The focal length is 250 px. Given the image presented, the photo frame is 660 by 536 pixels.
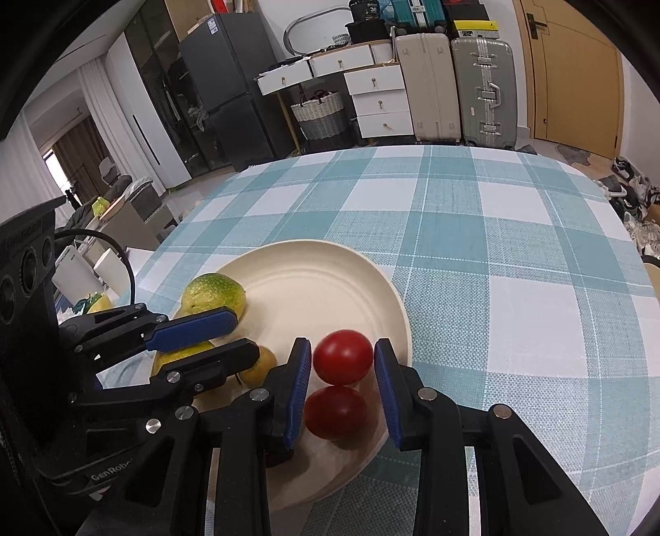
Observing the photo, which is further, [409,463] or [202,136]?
[202,136]

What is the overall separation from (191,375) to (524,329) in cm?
19.7

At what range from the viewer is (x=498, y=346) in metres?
0.14

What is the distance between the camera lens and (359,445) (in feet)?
0.38

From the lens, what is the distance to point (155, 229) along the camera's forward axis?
134.1 centimetres

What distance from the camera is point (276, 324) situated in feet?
0.63

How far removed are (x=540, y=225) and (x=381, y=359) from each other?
220 mm

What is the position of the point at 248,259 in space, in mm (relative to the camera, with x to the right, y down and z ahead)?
(-87, -24, 225)

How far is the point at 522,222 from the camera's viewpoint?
0.20 m

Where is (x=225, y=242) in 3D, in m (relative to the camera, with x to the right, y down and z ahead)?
(-0.158, -0.058, 0.314)

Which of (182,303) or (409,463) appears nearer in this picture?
(409,463)

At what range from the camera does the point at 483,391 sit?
0.12 meters

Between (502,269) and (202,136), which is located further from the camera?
(202,136)

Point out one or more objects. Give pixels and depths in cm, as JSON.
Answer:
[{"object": "table", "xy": [495, 231], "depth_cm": 20.0}, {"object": "cream plate", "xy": [314, 280], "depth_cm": 20.8}]

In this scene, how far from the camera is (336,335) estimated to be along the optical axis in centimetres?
12.4

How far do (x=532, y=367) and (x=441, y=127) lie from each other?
166.9 centimetres

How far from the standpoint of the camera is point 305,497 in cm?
9.4
